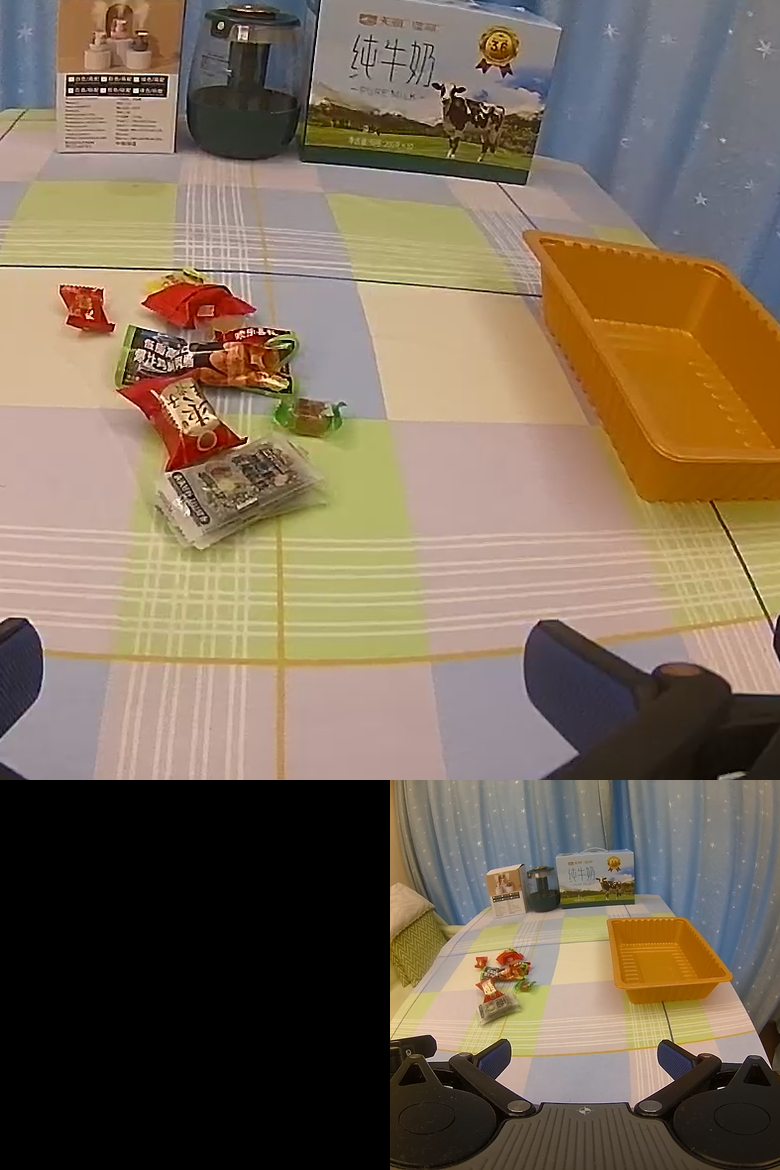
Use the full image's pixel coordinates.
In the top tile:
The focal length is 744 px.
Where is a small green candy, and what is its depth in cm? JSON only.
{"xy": [309, 416], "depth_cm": 44.1}
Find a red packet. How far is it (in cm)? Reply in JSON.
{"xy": [182, 419], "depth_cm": 40.4}
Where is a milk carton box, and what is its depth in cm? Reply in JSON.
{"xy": [429, 85], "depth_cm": 73.6}
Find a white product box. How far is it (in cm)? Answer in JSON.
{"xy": [121, 67], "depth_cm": 69.9}
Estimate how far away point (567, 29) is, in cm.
83.9
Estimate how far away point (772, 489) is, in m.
0.426
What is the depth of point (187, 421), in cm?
40.5
